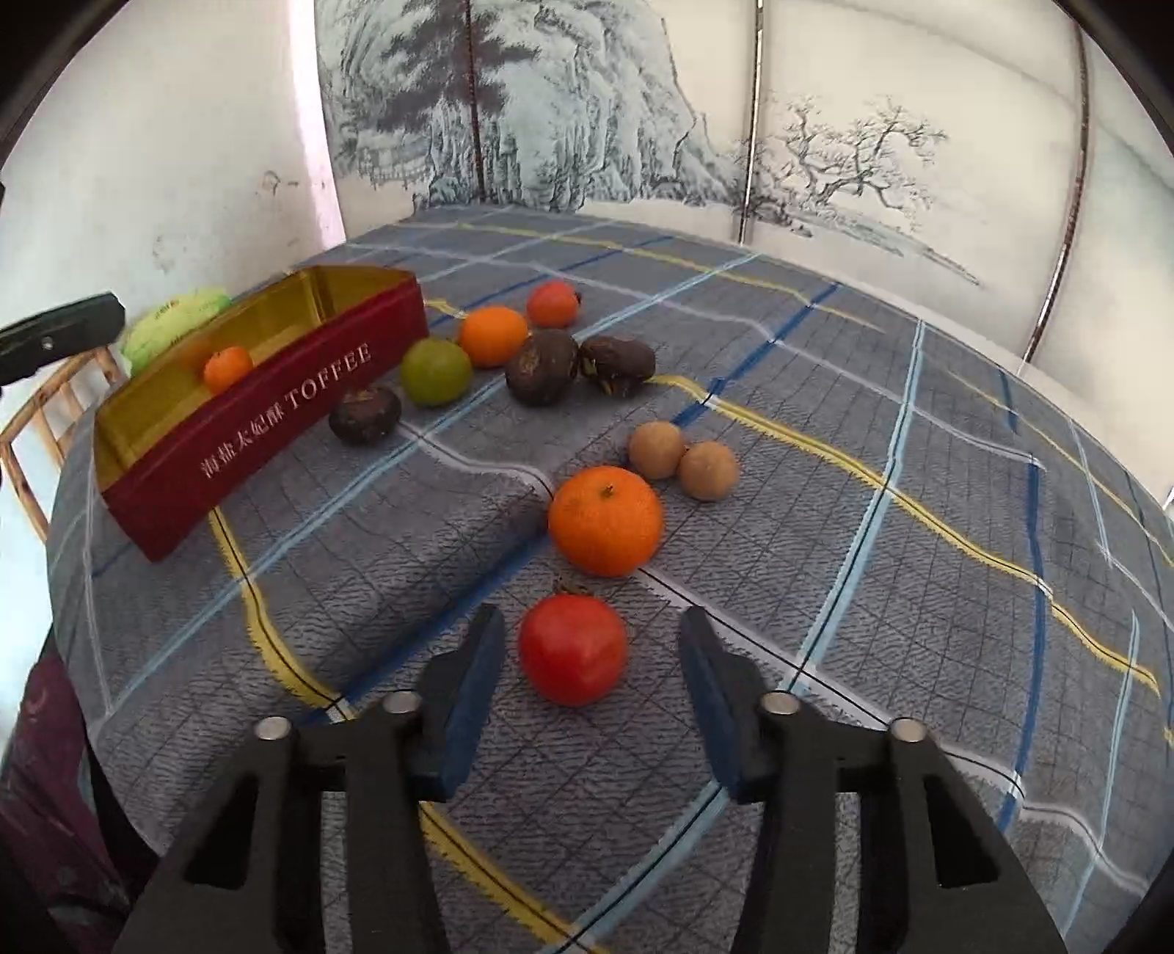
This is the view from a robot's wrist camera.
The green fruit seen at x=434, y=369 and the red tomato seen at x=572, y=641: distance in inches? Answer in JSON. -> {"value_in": 6.2}
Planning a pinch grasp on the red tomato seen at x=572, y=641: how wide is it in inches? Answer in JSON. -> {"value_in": 1.1}
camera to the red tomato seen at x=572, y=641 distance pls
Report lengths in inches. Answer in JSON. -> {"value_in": 4.4}
